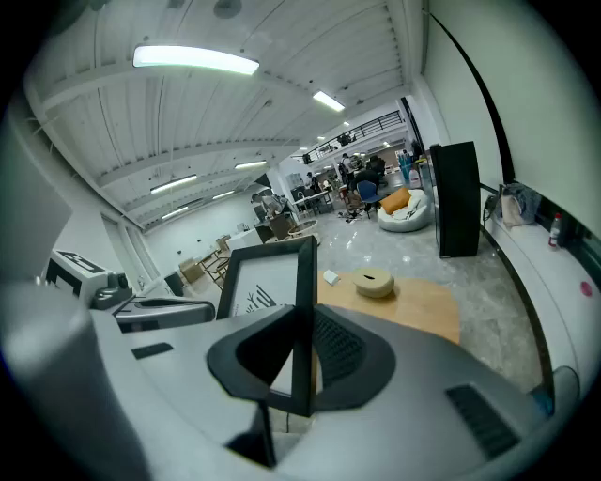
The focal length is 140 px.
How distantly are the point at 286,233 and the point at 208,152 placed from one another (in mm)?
2632

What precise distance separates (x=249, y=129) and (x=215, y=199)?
12.257ft

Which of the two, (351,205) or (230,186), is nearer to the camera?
(351,205)

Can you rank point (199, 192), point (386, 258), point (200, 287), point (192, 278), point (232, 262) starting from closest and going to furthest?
point (232, 262) < point (386, 258) < point (200, 287) < point (192, 278) < point (199, 192)

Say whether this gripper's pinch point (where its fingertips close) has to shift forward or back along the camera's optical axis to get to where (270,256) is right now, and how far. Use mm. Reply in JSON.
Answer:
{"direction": "forward", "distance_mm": 27}

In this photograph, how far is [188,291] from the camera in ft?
10.260

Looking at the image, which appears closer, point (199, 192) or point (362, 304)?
point (362, 304)

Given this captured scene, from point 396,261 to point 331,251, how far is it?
1.062m

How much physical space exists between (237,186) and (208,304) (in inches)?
252.35

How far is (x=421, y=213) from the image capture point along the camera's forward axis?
1.640 m

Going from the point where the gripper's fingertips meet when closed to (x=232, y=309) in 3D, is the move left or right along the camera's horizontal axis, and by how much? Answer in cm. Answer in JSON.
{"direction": "left", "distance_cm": 6.6}

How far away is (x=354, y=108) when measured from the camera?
9.948ft

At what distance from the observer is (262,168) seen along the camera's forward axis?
5.360 meters

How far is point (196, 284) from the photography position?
11.248ft

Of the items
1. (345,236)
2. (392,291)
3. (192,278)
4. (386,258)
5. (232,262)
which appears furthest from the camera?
(192,278)

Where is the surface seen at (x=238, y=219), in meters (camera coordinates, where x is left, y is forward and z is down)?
(2.755, 5.687, -0.738)

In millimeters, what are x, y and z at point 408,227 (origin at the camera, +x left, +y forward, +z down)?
(-1509, 1771, -127)

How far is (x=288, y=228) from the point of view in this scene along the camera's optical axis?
3.555m

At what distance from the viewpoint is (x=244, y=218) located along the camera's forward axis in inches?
227.10

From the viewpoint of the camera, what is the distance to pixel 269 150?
4418 millimetres

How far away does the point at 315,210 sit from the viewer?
219.86 inches

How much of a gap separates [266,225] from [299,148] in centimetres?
354.8

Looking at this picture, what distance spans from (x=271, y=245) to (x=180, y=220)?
269.60 inches

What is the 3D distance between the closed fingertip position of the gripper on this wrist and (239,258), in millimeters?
78

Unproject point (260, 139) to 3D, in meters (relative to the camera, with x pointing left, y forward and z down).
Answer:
(1.195, 3.383, -2.698)

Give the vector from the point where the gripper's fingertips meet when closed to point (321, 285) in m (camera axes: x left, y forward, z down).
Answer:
(-0.124, 0.781, 0.263)

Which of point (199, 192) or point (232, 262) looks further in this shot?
point (199, 192)
